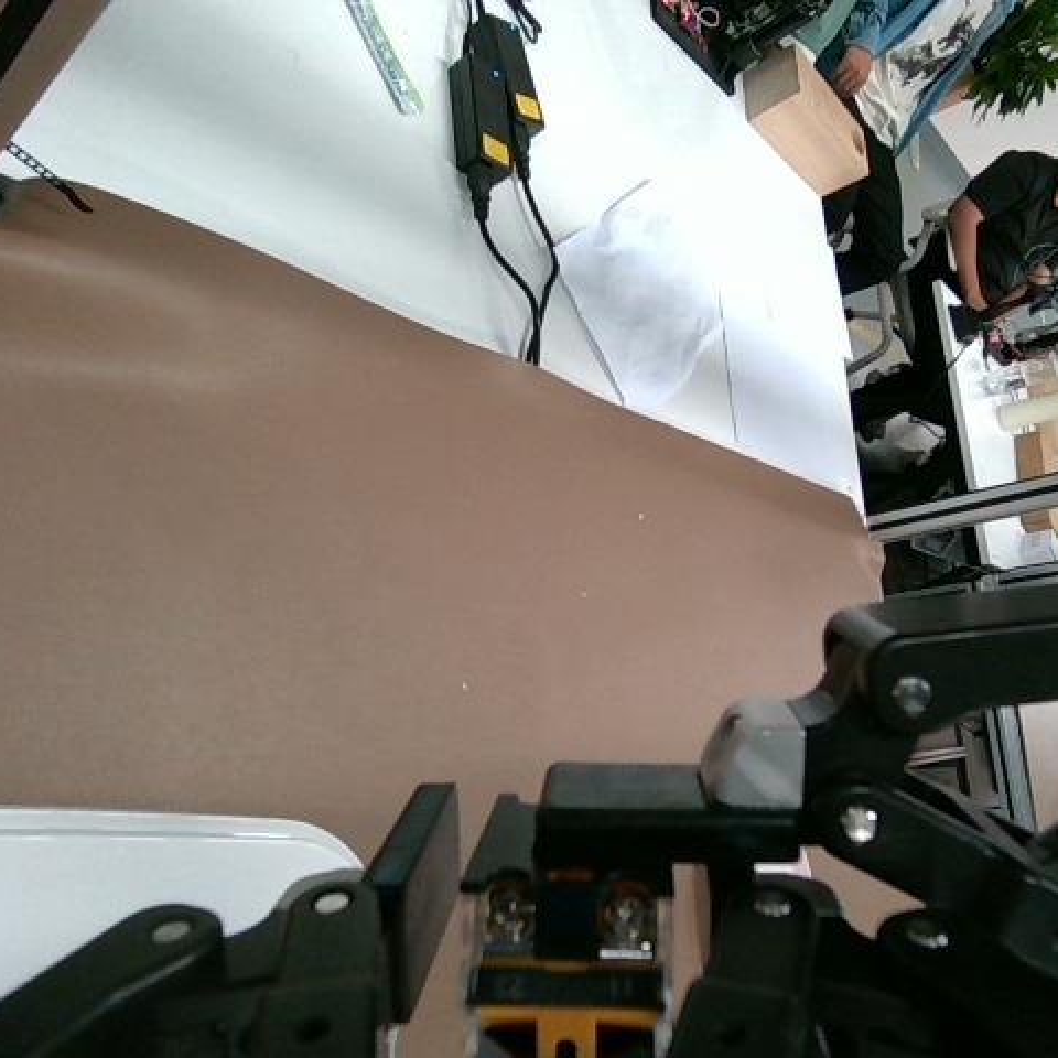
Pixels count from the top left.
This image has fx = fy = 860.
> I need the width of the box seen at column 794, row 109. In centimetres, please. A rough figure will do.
Best guess: 13 cm.
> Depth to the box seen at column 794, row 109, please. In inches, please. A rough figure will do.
51 in, roughly.
